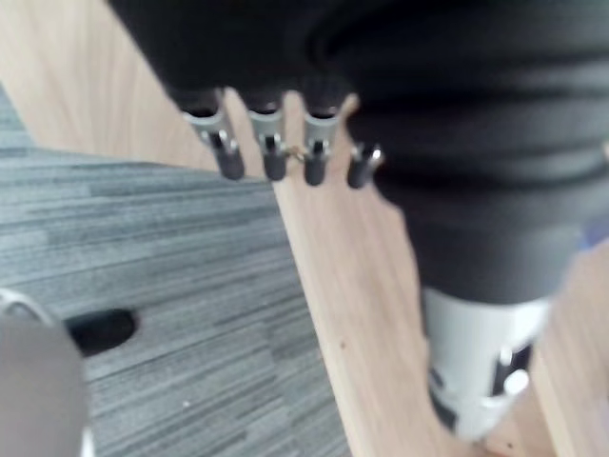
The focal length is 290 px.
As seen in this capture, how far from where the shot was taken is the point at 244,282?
623mm

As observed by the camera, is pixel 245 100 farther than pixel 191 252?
No

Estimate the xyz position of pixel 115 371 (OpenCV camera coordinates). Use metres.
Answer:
(-0.325, 0.226, 0.481)

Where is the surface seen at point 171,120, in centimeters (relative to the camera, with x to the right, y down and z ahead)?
(-20.3, -16.9, 42.3)

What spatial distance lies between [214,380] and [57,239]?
367 mm

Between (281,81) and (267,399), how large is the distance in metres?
0.645

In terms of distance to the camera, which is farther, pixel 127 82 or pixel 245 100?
pixel 127 82

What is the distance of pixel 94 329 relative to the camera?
1.567 ft

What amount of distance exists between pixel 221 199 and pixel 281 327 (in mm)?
315

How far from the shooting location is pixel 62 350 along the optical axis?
0.206 meters

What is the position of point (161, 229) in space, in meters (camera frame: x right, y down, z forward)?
(-0.294, -0.012, 0.567)

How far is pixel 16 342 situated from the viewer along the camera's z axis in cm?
18.0

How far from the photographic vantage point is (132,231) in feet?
1.781

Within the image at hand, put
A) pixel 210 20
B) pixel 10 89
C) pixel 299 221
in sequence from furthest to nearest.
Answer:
1. pixel 299 221
2. pixel 10 89
3. pixel 210 20

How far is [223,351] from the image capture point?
1.867ft

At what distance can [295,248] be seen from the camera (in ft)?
2.239

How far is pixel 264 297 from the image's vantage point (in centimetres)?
63.6

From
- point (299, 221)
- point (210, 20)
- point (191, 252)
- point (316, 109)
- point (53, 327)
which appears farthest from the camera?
point (299, 221)

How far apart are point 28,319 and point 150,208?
409 millimetres

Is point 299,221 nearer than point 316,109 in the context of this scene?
No

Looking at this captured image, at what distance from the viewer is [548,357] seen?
31.0 cm

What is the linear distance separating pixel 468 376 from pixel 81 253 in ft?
2.015

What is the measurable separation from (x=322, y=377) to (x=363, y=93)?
699mm
